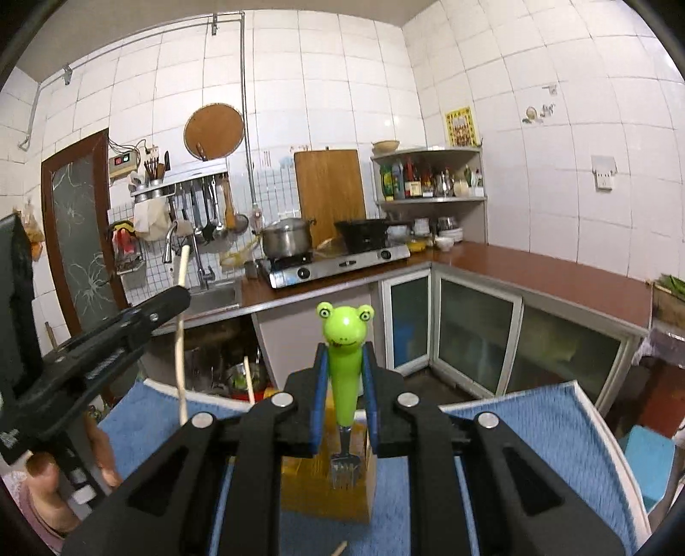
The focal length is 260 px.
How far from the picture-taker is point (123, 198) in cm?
108.4

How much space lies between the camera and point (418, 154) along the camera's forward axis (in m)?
1.500

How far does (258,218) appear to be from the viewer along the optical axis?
4.588ft

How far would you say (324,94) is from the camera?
143.0cm

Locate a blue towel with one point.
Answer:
(548,427)

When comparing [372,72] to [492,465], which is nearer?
[492,465]

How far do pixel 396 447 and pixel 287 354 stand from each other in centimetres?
116.5

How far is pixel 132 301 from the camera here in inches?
48.94

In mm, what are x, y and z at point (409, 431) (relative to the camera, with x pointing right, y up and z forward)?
(20, -45, 67)

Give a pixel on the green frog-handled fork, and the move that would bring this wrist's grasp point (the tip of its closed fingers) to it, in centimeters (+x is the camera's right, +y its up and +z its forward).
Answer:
(345,338), offset (0.0, 1.3, -2.1)

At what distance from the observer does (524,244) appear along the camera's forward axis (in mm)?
1291

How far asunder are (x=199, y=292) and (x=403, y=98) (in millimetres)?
1973

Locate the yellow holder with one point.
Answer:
[317,488]

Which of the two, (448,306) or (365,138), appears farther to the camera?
(365,138)

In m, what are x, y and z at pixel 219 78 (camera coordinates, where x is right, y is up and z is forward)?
(-0.764, 1.255, 1.129)

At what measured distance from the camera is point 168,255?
1.025m

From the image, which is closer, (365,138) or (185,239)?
(185,239)

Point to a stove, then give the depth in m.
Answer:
(338, 265), 1.189 m

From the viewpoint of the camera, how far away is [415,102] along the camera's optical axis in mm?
1707

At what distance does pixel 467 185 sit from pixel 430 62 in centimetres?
109.8

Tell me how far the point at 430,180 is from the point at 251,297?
1.322 m
